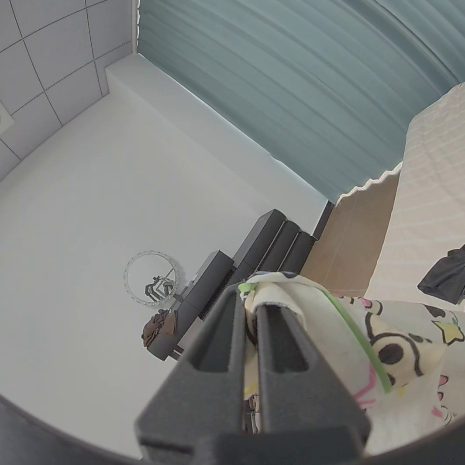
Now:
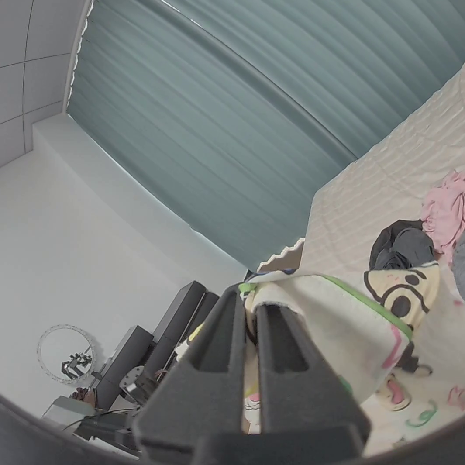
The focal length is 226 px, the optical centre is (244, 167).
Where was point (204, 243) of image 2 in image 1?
[286, 172]
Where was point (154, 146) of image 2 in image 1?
[232, 73]
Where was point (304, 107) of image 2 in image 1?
[401, 19]
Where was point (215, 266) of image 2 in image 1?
[297, 195]
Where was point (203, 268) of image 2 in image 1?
[284, 197]
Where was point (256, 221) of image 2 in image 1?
[342, 149]
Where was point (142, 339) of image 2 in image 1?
[223, 263]
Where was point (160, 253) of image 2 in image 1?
[242, 182]
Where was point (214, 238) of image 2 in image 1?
[295, 167]
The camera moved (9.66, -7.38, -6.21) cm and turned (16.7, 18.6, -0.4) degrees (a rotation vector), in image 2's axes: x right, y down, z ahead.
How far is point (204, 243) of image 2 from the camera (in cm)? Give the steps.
Match in image 1: (286, 172)
Lens distortion: small
Corrected for the turn = (286, 172) rotated by (-16.7, -18.6, 0.4) degrees = (211, 241)
Parallax in x = 211 - 204 = 7 px, too small to triangulate
Depth by eye ≈ 230.9 cm
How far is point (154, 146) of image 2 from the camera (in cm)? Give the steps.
Match in image 1: (232, 73)
Lens distortion: small
Corrected for the turn = (232, 73) rotated by (-16.7, -18.6, 0.4) degrees = (158, 140)
Parallax in y = 140 - 146 = -6 px, too small to triangulate
Depth by eye ≈ 202.1 cm
